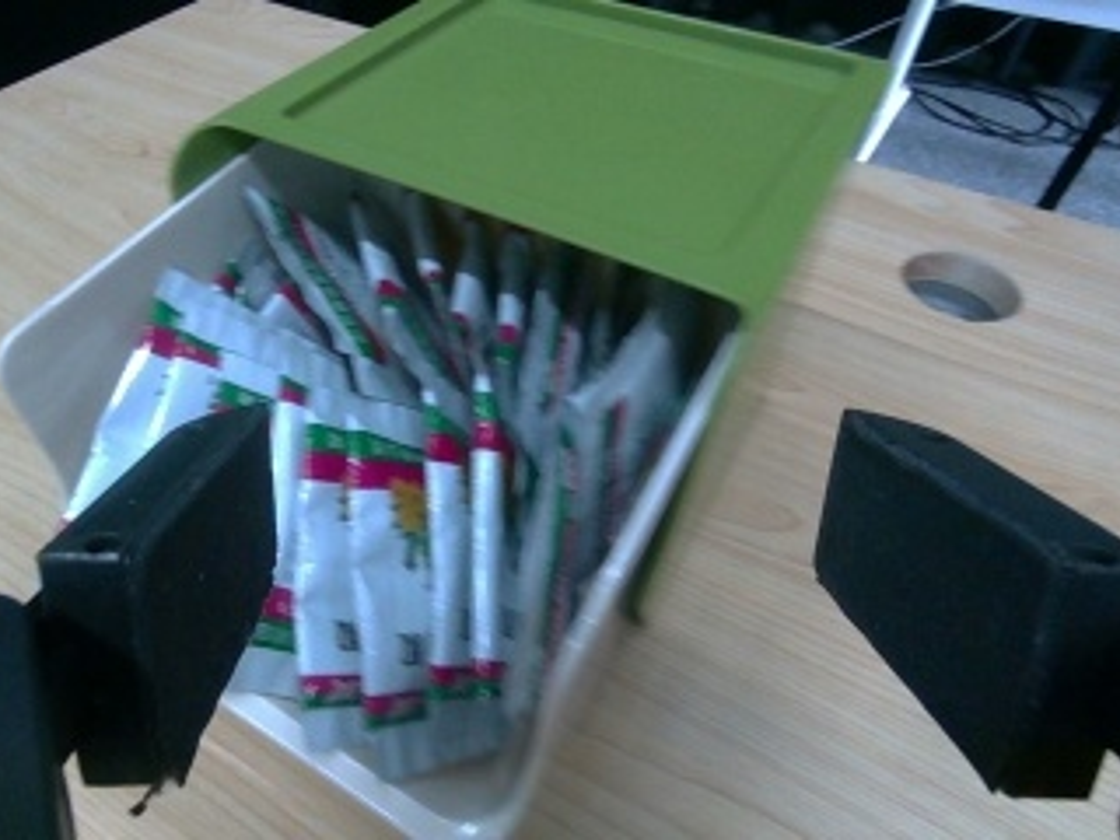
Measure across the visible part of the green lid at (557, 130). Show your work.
True span ≈ 13.9 cm
Endpoints: (291, 74), (826, 187)
Span in pixels = sqrt((826 - 291)^2 + (187 - 74)^2) = 547 px
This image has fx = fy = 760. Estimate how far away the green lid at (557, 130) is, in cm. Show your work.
Distance = focal length * true span / span in pixels = 760 * 13.9 / 547 = 19.3 cm
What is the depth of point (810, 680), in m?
0.225
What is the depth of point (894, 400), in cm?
29.8
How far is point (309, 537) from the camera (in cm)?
17.3
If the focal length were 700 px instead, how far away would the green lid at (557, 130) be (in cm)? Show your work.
Distance = focal length * true span / span in pixels = 700 * 13.9 / 547 = 17.8 cm
